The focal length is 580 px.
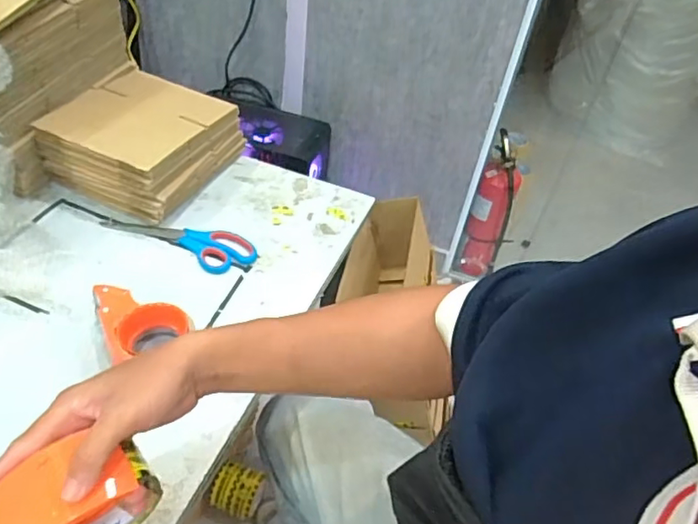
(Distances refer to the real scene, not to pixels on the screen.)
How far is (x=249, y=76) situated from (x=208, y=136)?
0.875 m

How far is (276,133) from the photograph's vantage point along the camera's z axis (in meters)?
1.601

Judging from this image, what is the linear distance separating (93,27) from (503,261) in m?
1.402

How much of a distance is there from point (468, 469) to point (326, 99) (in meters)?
1.435

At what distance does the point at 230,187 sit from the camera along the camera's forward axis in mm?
942

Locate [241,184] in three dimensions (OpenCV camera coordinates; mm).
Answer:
(-178, -127, 946)

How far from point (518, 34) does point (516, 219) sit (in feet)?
2.399

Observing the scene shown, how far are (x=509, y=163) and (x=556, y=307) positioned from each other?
4.759ft

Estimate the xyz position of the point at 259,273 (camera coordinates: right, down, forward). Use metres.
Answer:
(-0.125, 0.016, 0.802)

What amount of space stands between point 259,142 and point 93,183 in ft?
2.529

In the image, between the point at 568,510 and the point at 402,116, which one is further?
the point at 402,116

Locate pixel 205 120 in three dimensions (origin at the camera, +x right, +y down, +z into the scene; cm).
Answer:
(-22.2, -21.7, 88.4)

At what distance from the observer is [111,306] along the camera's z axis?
2.153ft

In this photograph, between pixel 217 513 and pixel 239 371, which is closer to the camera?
pixel 239 371

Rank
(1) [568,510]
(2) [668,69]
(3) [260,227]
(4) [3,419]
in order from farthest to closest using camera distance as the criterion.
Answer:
(2) [668,69] → (3) [260,227] → (4) [3,419] → (1) [568,510]

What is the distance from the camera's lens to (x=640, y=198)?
226.5cm

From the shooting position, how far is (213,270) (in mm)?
795

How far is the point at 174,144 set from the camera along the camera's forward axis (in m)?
0.828

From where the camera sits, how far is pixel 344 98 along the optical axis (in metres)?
1.600

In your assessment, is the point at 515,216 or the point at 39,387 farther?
the point at 515,216

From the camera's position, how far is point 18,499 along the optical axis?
365mm

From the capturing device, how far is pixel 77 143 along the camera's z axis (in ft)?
2.609

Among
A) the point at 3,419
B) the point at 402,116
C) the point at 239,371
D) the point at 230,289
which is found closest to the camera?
the point at 239,371
